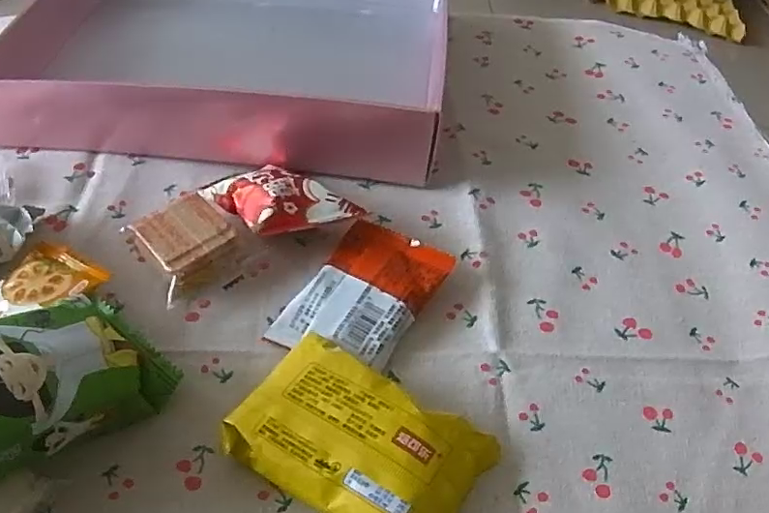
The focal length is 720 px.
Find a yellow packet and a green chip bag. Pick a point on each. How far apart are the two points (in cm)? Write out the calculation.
Yellow packet: at (360, 451), depth ≈ 24.3 cm
Green chip bag: at (3, 399), depth ≈ 21.8 cm
Difference across the image ≈ 11.7 cm
Depth difference = 24.3 - 21.8 = 2.5 cm
Total distance = √(difference across the image² + depth difference²) = √(11.7² + 2.5²) = 12.0 cm
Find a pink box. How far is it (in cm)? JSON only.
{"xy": [206, 123], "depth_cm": 33.7}
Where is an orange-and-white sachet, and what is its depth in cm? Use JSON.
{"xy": [369, 292], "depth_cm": 29.6}
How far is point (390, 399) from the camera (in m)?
0.26
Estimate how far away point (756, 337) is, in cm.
28.9
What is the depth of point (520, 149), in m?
0.37
